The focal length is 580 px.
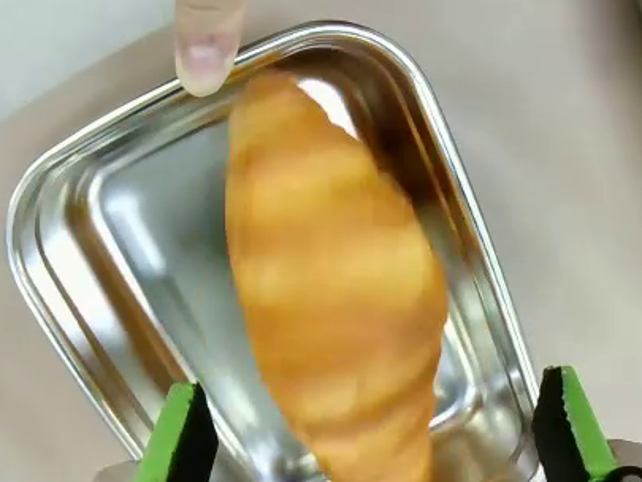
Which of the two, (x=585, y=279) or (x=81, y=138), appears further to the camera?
(x=585, y=279)

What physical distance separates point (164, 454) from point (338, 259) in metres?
0.071

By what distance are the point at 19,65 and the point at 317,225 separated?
106.1 cm

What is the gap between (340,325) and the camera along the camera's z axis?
0.524ft

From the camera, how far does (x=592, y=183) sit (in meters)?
0.224

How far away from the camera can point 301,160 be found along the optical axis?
0.513ft

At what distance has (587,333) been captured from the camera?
24.5 centimetres

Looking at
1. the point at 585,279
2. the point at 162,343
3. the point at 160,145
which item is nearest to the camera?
the point at 160,145

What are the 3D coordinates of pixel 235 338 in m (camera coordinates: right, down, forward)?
(-0.033, 0.038, 0.220)

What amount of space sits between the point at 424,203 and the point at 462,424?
104 mm

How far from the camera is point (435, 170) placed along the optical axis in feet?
0.569

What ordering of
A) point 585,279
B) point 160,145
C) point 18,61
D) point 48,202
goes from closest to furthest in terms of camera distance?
point 48,202 < point 160,145 < point 585,279 < point 18,61

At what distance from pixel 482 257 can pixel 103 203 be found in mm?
129

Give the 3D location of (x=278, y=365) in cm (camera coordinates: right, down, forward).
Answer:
(-1.2, 3.6, 16.3)

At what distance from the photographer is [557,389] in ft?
0.398

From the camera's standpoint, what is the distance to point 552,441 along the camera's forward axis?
117mm

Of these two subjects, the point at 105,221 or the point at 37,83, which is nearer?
the point at 105,221

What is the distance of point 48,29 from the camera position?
96.5cm

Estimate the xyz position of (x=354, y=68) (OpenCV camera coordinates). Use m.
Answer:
(0.011, -0.058, 0.188)

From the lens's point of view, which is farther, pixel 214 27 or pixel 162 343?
pixel 162 343

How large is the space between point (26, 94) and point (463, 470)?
1.070 metres

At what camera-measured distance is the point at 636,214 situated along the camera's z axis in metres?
0.231

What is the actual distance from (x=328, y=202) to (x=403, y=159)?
4.9 centimetres
